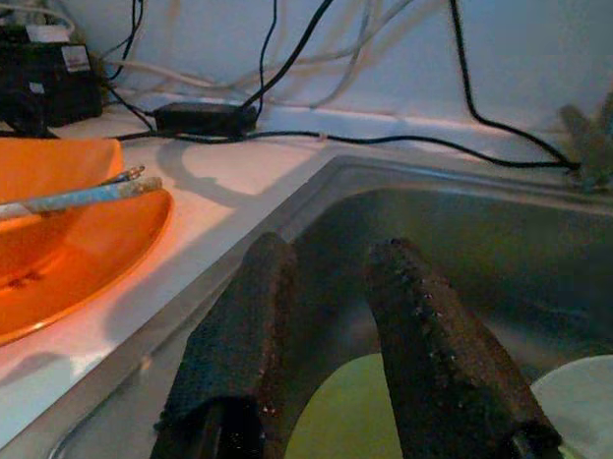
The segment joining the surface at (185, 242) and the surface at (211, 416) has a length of 10.2 inches.
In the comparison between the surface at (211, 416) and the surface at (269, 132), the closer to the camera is the surface at (211, 416).
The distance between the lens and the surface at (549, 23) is 14.6 inches.
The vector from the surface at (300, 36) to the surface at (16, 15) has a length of 18.8 inches.
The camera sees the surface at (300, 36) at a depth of 18.3 inches.
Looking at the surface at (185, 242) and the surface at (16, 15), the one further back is the surface at (16, 15).
